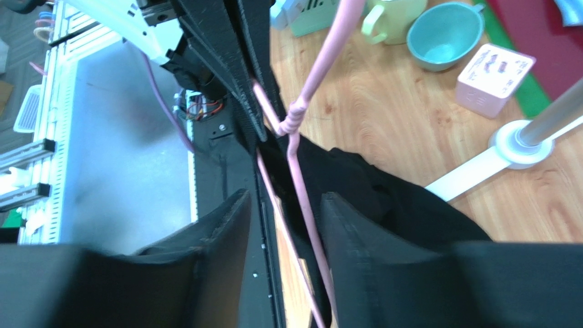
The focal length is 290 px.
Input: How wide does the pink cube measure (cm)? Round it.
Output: 6 centimetres
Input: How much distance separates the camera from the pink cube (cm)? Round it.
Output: 35 centimetres
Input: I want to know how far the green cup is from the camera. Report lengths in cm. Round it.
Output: 43 centimetres
